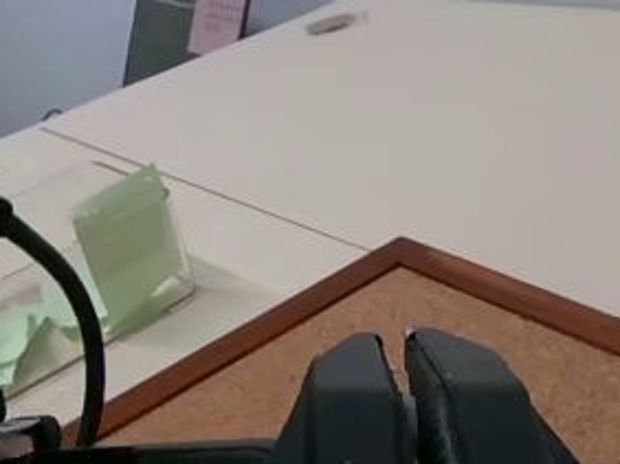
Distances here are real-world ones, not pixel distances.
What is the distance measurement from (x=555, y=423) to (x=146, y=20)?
997 millimetres

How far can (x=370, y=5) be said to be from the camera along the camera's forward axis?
2.949 feet

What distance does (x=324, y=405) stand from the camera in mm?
76

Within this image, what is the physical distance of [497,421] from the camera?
7.3cm

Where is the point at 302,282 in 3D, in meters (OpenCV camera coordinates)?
(-0.004, 0.025, 0.420)

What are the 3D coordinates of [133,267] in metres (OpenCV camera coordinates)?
(-0.084, 0.017, 0.410)

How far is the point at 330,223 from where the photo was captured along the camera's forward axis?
46.9cm

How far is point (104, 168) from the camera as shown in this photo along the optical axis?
646 millimetres

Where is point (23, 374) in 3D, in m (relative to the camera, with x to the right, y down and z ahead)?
(-0.131, 0.065, 0.391)

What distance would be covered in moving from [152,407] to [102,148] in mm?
400

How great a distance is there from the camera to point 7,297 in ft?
1.542

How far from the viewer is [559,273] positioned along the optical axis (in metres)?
0.375

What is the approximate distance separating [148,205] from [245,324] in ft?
0.275

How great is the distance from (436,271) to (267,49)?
1.667 feet

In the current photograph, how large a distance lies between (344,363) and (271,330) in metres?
0.277

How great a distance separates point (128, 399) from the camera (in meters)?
0.333

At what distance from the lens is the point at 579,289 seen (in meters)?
0.361
